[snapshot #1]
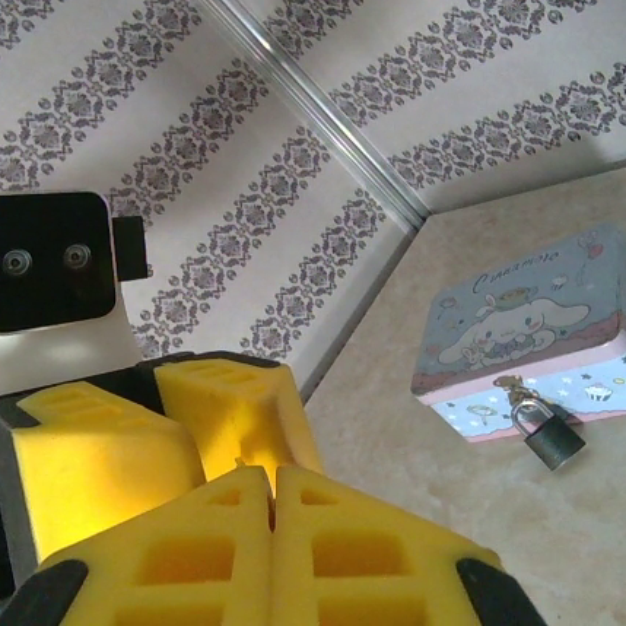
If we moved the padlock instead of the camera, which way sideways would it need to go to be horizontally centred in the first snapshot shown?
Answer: left
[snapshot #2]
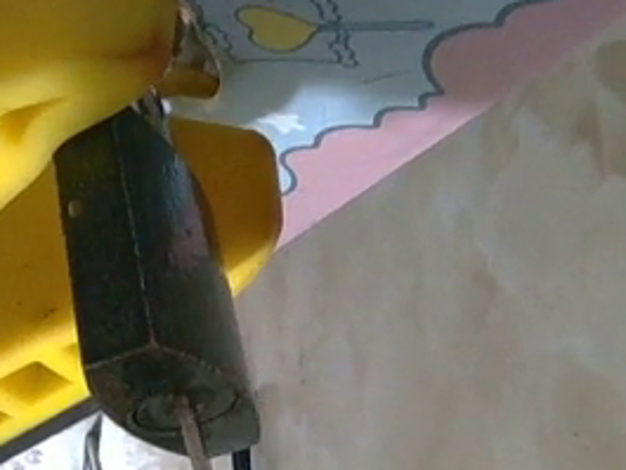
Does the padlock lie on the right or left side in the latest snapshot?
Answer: left
